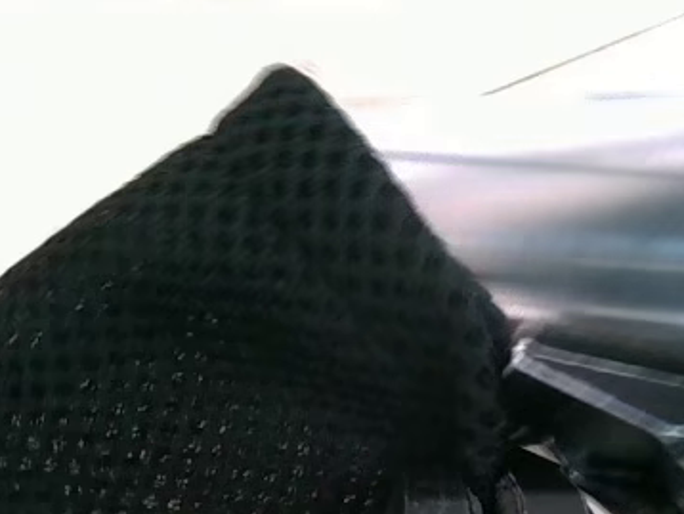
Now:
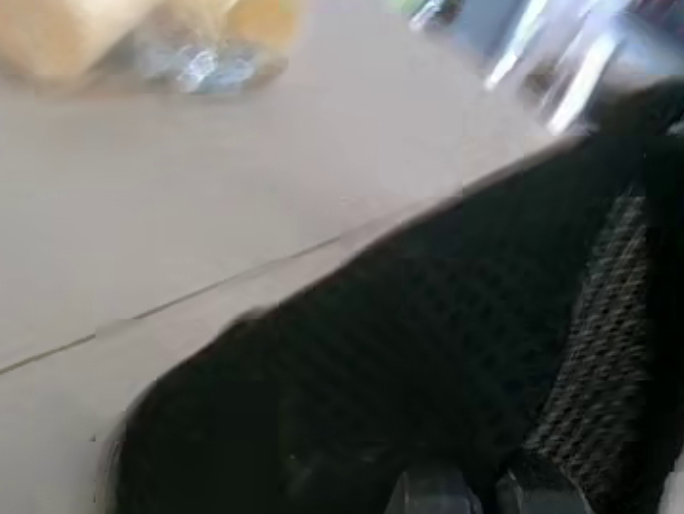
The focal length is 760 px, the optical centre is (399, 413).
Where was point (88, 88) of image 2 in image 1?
out of view
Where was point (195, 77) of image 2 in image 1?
out of view
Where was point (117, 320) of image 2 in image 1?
hidden
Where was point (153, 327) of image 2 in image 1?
hidden
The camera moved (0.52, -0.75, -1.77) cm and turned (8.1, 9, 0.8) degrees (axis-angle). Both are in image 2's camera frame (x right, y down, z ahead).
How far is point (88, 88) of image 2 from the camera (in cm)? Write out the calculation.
Same point in image 1: out of view, so can't triangulate
Estimated depth ~ 33.2 cm
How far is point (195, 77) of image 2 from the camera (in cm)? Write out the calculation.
Same point in image 1: out of view, so can't triangulate
Estimated depth ~ 36.1 cm
